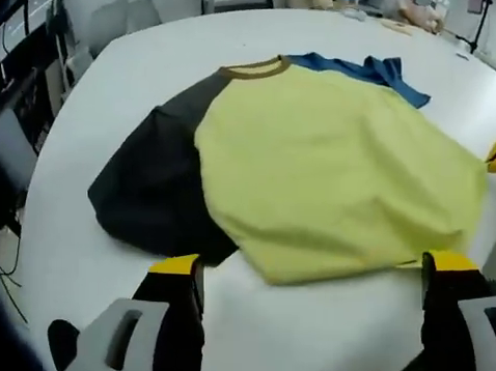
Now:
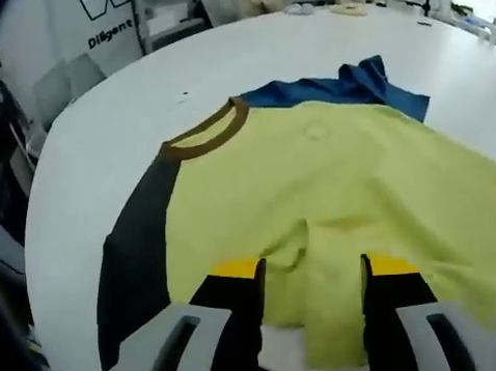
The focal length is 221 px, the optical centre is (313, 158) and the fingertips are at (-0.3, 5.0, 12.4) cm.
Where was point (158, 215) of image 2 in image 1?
[204, 103]
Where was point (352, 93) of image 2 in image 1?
[369, 76]
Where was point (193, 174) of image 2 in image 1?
[239, 87]
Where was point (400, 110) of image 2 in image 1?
[399, 94]
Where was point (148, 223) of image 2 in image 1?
[196, 106]
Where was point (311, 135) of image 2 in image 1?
[329, 92]
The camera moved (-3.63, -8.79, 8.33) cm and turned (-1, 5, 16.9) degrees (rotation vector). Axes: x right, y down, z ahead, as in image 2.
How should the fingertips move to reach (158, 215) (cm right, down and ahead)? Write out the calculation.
In image 1: (204, 103)
Lens distortion: too large to triangulate
Depth ≈ 17.3 cm
Right of the camera ≈ -15.3 cm
Down from the camera ≈ 5.6 cm
From the fingertips = (right, down, depth) - fingertips = (-15.3, 5.6, 17.3) - (-0.3, 5.0, 12.4) = (-15.0, 0.6, 4.9) cm
Between the fingers? no
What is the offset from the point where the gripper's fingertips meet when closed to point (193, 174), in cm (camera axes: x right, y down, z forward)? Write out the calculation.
In image 1: (239, 87)
Lens distortion: too large to triangulate
Depth ≈ 21.1 cm
Right of the camera ≈ -12.8 cm
Down from the camera ≈ 1.7 cm
From the fingertips = (right, down, depth) - fingertips = (-12.8, 1.7, 21.1) - (-0.3, 5.0, 12.4) = (-12.5, -3.3, 8.7) cm
Between the fingers? no
